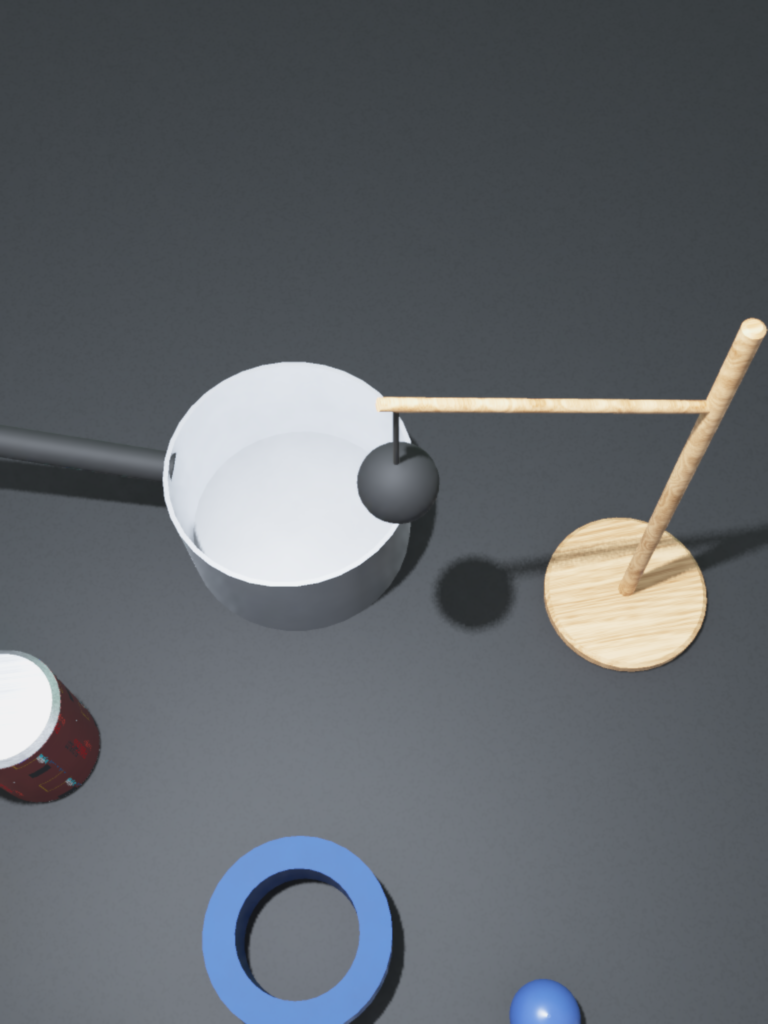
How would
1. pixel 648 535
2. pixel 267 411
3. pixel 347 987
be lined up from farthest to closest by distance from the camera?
pixel 267 411 → pixel 648 535 → pixel 347 987

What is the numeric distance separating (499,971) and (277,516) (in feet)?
1.157

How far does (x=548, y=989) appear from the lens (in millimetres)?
693

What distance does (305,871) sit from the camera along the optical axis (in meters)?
0.725

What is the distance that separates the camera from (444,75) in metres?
1.054

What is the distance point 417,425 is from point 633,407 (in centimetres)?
34.6

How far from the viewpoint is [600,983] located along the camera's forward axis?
0.728 metres

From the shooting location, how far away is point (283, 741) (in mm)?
796

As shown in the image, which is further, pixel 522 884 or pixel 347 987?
pixel 522 884

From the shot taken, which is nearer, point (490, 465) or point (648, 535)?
point (648, 535)

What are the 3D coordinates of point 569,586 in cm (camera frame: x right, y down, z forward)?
(13.3, 5.3, 82.6)

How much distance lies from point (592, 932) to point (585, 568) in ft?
0.812

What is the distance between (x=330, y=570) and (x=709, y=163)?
50.1 cm

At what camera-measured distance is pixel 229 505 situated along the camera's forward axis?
2.849 ft

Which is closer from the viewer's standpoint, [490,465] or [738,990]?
[738,990]

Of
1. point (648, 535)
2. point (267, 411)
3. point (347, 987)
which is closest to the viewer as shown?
point (347, 987)

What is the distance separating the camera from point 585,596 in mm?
823

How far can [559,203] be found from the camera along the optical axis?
990 mm

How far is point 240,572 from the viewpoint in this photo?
2.773ft

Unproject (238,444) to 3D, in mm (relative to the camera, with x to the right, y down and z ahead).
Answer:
(-111, -52, 880)

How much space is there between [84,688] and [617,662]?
37.5cm

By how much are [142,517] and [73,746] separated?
0.651 feet

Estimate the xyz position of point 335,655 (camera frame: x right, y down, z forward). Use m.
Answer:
(-0.035, 0.102, 0.822)
